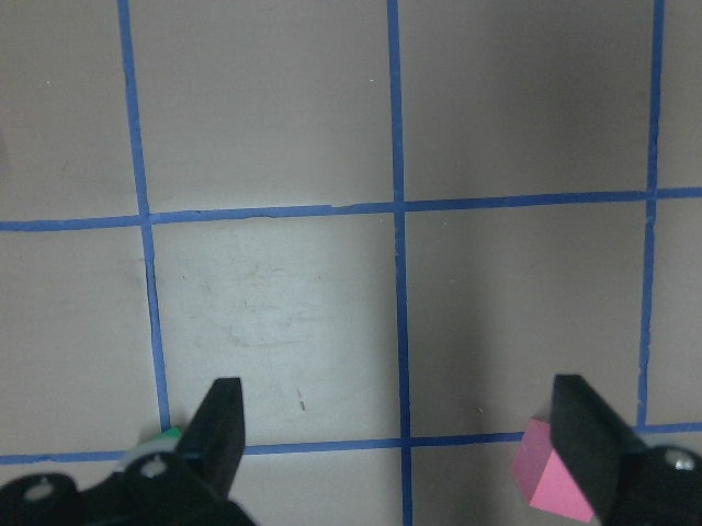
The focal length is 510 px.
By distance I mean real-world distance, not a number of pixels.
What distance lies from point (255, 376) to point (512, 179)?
0.31 metres

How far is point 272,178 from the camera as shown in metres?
0.48

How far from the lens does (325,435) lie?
517 millimetres

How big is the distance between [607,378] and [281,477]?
343 mm

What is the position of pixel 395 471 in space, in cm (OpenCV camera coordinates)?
(3.6, 21.6, 52.4)

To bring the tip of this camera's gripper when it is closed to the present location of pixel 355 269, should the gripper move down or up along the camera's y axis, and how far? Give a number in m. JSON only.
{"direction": "up", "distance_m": 0.031}

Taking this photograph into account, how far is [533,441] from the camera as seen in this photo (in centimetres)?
50.1

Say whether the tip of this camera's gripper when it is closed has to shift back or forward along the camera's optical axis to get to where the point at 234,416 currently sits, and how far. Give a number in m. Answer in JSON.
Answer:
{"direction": "back", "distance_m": 0.025}

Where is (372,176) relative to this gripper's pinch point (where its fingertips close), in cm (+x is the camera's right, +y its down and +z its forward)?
(0.0, -11.7, 31.9)

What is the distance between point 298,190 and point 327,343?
0.15 m

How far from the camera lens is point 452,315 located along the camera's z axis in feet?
1.64

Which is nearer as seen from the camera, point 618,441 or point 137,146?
point 618,441

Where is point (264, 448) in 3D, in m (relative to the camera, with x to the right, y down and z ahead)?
(-0.096, 0.190, 0.518)

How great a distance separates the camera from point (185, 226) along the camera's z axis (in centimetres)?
48.3

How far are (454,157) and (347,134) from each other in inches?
4.01

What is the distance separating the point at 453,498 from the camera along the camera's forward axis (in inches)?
20.85

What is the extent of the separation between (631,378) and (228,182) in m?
0.44

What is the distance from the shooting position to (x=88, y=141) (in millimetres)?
469

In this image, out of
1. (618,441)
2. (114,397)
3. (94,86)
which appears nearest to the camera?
(618,441)

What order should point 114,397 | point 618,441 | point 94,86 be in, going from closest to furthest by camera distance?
point 618,441, point 94,86, point 114,397

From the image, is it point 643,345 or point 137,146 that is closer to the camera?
point 137,146

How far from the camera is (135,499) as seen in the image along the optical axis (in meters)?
0.09

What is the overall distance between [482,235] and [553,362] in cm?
14.8

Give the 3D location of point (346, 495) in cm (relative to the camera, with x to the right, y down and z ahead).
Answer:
(-1.4, 24.2, 52.7)

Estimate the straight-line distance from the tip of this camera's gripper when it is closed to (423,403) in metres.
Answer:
0.37

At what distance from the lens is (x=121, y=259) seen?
19.14 inches
